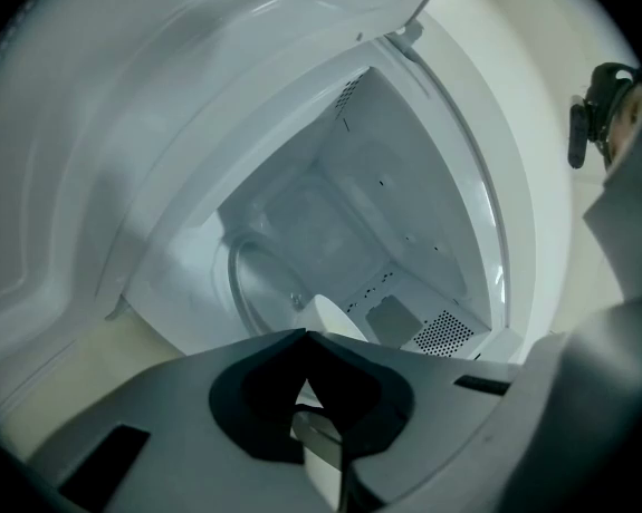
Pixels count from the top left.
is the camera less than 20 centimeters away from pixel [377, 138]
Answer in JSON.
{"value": true}
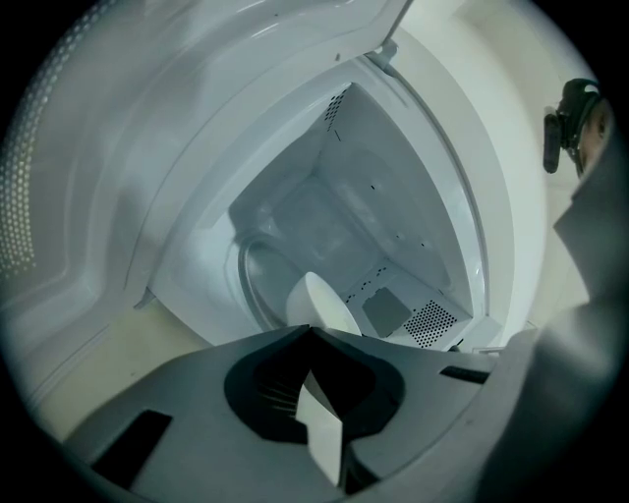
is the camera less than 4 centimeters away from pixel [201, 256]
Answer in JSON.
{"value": false}
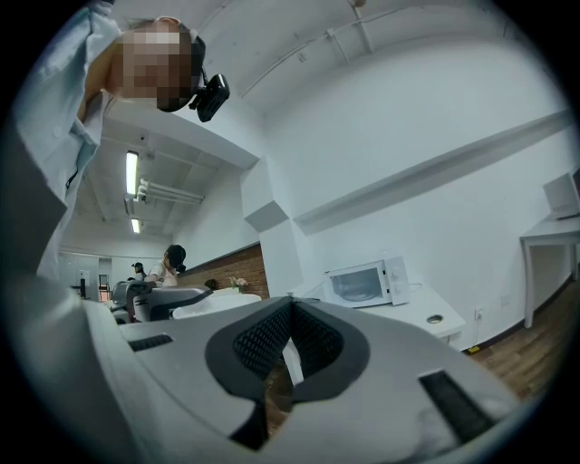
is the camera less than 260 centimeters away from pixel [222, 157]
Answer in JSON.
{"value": true}
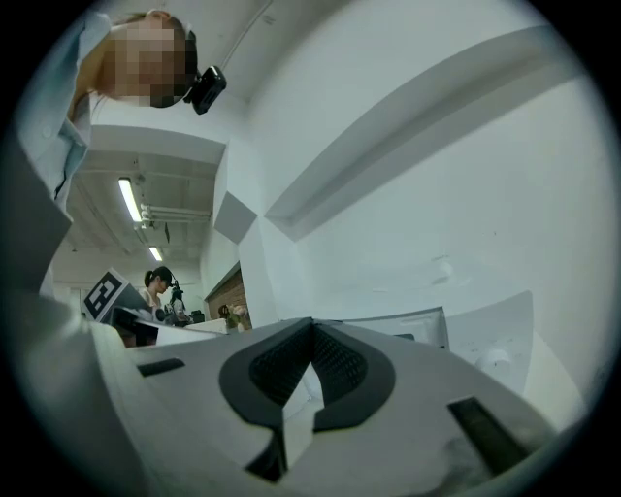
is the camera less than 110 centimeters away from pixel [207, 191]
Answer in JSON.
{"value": false}
